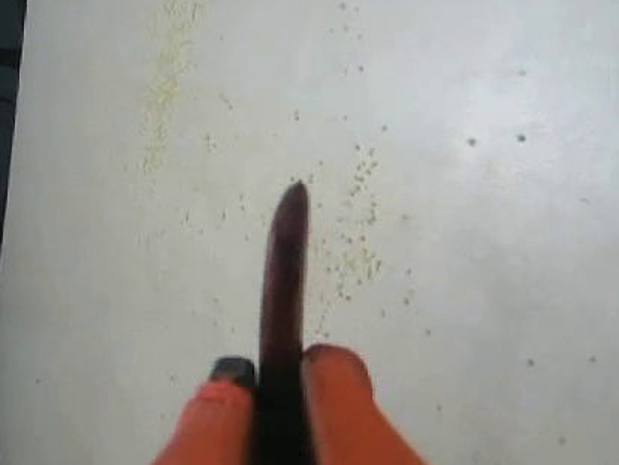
farther from viewpoint pixel x=38, y=362 vs pixel x=419, y=284	pixel x=38, y=362
distance from pixel x=365, y=325 to pixel x=368, y=193	3.8 centimeters
Distance (pixel x=48, y=280, pixel x=521, y=168)	46.3 centimeters
closer: pixel x=48, y=280 or pixel x=368, y=193	pixel x=368, y=193
